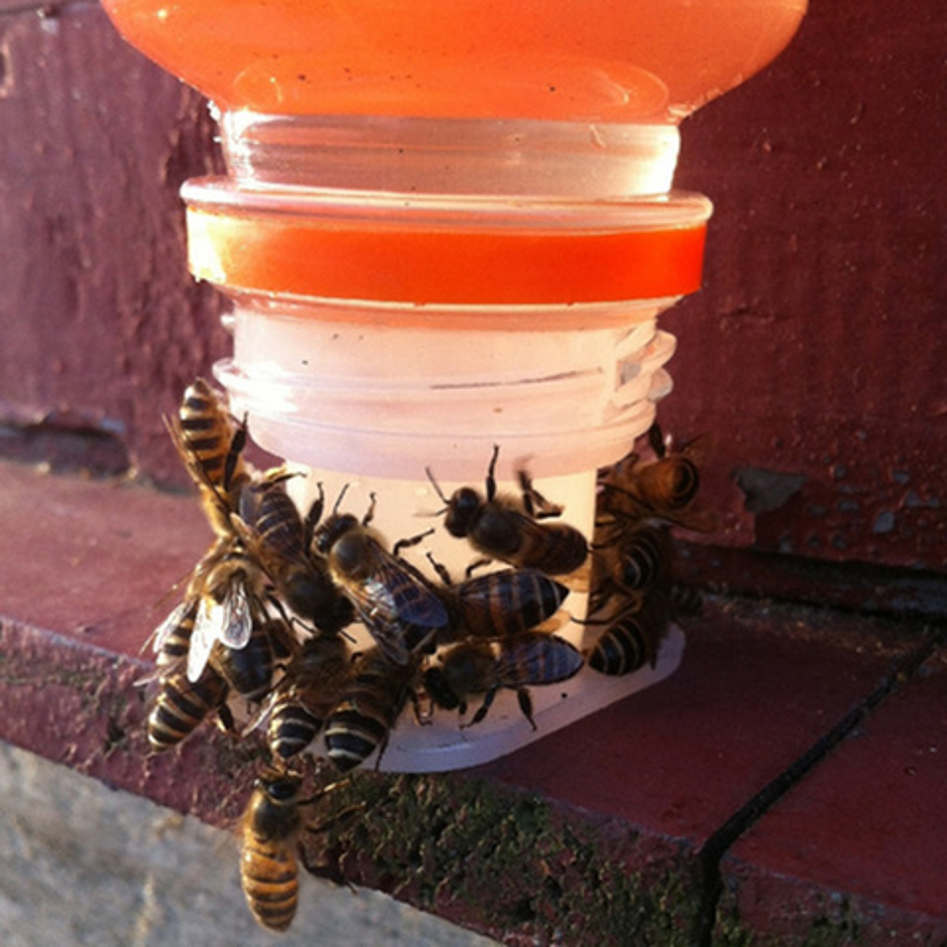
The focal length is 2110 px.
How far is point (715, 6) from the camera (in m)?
0.152
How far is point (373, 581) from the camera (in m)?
0.162
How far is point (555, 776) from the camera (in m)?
0.165
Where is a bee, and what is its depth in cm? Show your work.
Pixel: (381, 586)
Edge pixels: (330, 517), (429, 648)
Apparent size = √((429 - 330)² + (648 - 517)²) = 164 px
True size ≈ 1.2 cm
Depth = focal length × true size / apparent size = 2110 × 1.2 / 164 = 15.4 cm
